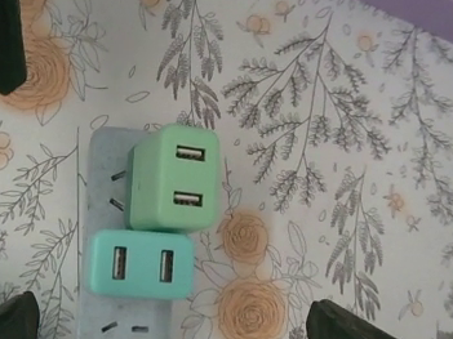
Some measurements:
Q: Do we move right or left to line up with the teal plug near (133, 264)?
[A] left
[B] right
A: [A]
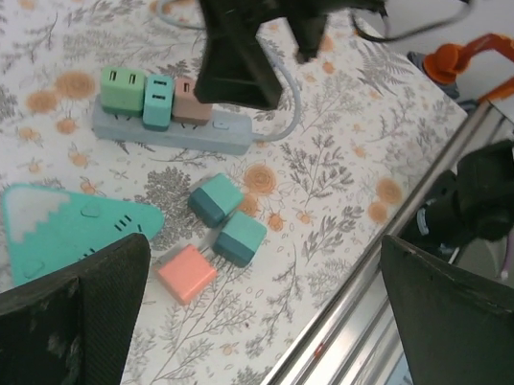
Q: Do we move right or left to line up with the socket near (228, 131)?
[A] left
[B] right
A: [A]
